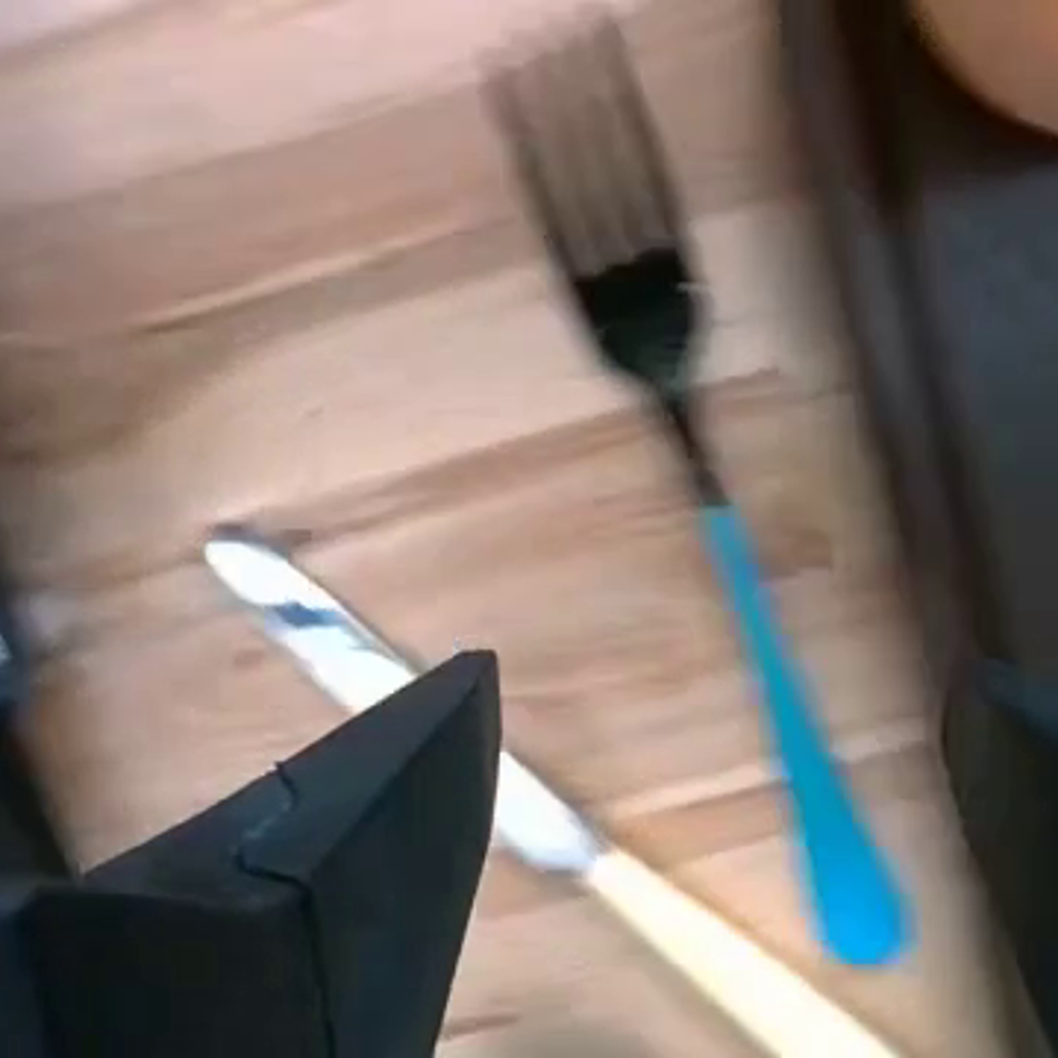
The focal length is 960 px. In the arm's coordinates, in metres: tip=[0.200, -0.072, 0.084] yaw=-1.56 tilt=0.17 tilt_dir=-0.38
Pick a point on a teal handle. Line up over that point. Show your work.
Teal handle: pixel (859, 909)
Going straight down, the gripper lands at: (670, 546)
Offset right in the picture: about 0.042 m
Offset up in the picture: about -0.084 m
Picture right, in the arm's axes = (cos(yaw), sin(yaw)) = (cos(-1.56), sin(-1.56)) = (0.011, -1.000)
Picture up, in the arm's axes = (-sin(yaw), cos(yaw)) = (1.000, 0.011)
Move = offset right * picture right + offset up * picture up = 0.042 * (0.011, -1.000) + (-0.084) * (1.000, 0.011) = (-0.084, -0.043) m
Goal = tip + move = (0.200, -0.072) + (-0.084, -0.043) = (0.116, -0.115) m
Length of the move = sqrt((-0.084)^2 + (-0.043)^2) = 0.094 m
Already lined up (within 0.02 m)? 0.094 >= 0.02, so no
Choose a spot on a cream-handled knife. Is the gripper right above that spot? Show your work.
Cream-handled knife: pixel (789, 1015)
Going straight down, the gripper lands at: (670, 546)
Offset right in the picture: about 0.027 m
Offset up in the picture: about -0.107 m
Picture right, in the arm's axes = (cos(yaw), sin(yaw)) = (cos(-1.56), sin(-1.56)) = (0.011, -1.000)
Picture up, in the arm's axes = (-sin(yaw), cos(yaw)) = (1.000, 0.011)
Move = offset right * picture right + offset up * picture up = 0.027 * (0.011, -1.000) + (-0.107) * (1.000, 0.011) = (-0.107, -0.028) m
Goal = tip + move = (0.200, -0.072) + (-0.107, -0.028) = (0.093, -0.100) m
Length of the move = sqrt((-0.107)^2 + (-0.028)^2) = 0.111 m
Lined up (within 0.02 m)? 0.111 >= 0.02, so no
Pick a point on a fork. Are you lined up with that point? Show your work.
Fork: pixel (565, 98)
Going straight down, the gripper lands at: (670, 546)
Offset right in the picture: about -0.020 m
Offset up in the picture: about 0.087 m
Picture right, in the arm's axes = (cos(yaw), sin(yaw)) = (cos(-1.56), sin(-1.56)) = (0.011, -1.000)
Picture up, in the arm's axes = (-sin(yaw), cos(yaw)) = (1.000, 0.011)
Move = offset right * picture right + offset up * picture up = -0.020 * (0.011, -1.000) + 0.087 * (1.000, 0.011) = (0.087, 0.021) m
Goal = tip + move = (0.200, -0.072) + (0.087, 0.021) = (0.287, -0.051) m
Length of the move = sqrt(0.087^2 + 0.021^2) = 0.089 m
Lined up (within 0.02 m)? 0.089 >= 0.02, so no
